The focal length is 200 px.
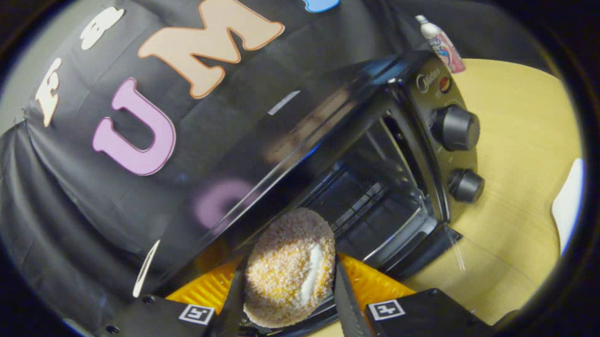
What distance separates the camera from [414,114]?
98 mm

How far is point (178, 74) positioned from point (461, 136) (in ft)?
2.07

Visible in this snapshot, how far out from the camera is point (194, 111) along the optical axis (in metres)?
0.51

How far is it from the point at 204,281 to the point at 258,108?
550 mm

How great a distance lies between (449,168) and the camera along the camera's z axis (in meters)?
0.12

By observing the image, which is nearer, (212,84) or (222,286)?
(222,286)

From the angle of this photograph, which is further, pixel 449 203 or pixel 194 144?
pixel 194 144

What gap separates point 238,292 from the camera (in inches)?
3.51

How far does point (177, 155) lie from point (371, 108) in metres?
0.61

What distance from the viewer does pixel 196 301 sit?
0.216 feet

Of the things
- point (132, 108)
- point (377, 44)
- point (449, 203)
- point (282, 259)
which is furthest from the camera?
point (377, 44)

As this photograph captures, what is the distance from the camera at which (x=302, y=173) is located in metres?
0.09

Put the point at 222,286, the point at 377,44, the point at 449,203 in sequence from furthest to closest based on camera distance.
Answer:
the point at 377,44 → the point at 449,203 → the point at 222,286

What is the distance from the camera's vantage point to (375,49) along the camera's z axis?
0.57 metres

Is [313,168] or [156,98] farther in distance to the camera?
[156,98]

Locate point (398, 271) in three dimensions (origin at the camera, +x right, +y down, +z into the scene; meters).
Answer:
(0.102, 0.118, 0.164)

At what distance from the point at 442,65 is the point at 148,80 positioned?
0.67m

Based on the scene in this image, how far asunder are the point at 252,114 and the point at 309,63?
0.827ft

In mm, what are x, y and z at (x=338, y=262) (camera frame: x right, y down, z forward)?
(26, 71, 118)

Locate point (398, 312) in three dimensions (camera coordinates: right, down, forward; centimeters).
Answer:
(4.0, 6.5, 5.3)

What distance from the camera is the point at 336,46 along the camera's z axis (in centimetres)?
53.6

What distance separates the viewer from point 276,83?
541mm

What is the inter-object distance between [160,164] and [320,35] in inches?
27.23
